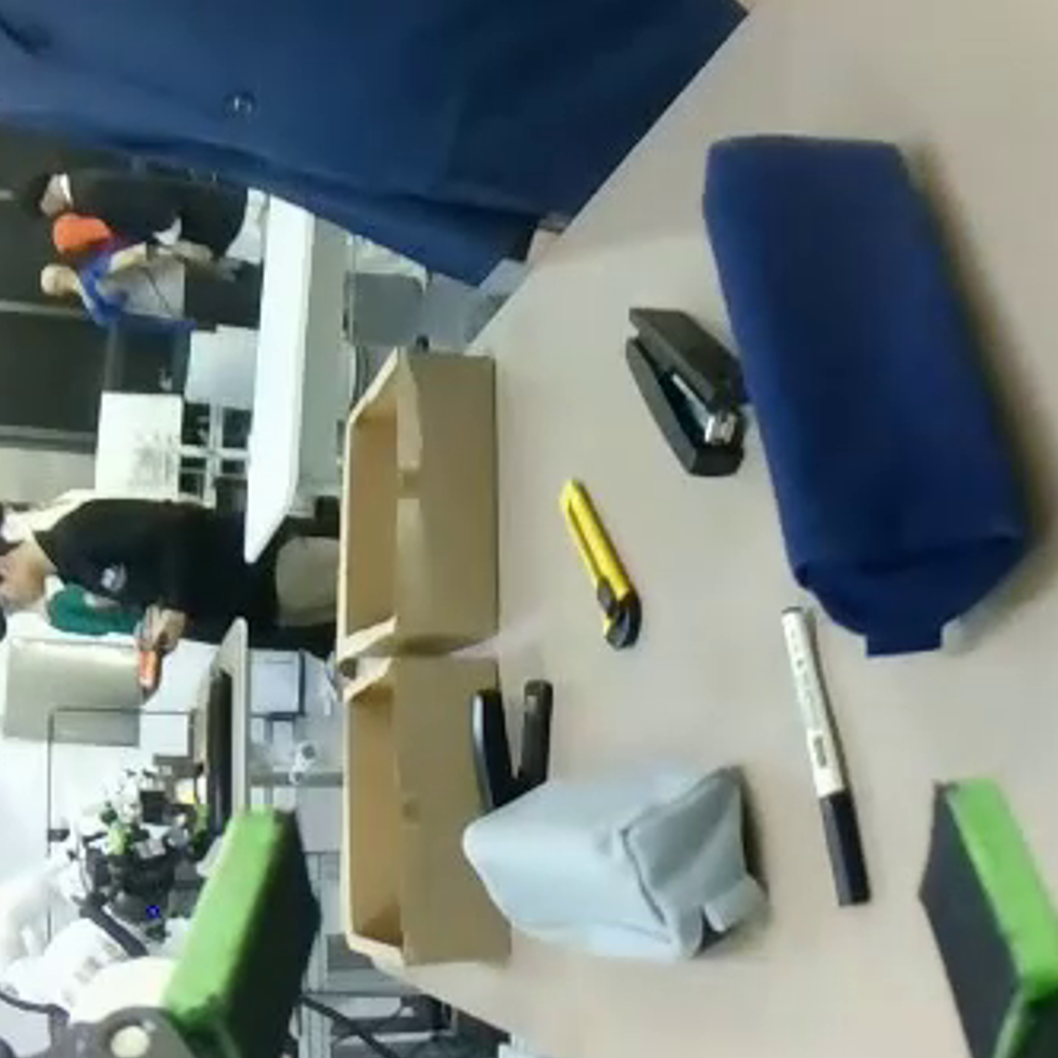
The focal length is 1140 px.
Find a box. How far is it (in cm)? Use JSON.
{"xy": [414, 903], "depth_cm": 81.8}
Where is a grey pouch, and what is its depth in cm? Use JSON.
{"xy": [621, 865], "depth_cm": 52.3}
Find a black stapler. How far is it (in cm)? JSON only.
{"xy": [691, 379], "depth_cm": 58.8}
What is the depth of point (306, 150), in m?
0.752
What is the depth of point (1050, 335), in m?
0.386
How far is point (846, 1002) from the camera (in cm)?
45.9
